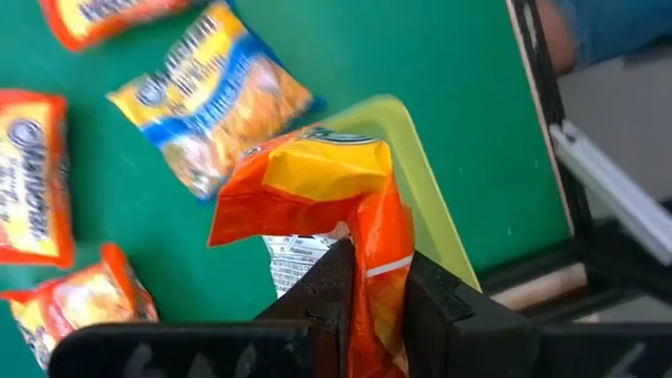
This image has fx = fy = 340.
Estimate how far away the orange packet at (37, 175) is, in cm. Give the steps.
Actual size ≈ 14.2 cm
Edges: (37, 93), (37, 264)
Apparent size = 264 - 93 = 171 px
Distance = focal length · actual size / apparent size = 340 · 14.2 / 171 = 28.2 cm
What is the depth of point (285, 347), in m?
0.035
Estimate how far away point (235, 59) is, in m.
0.262
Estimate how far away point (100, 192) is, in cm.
30.2
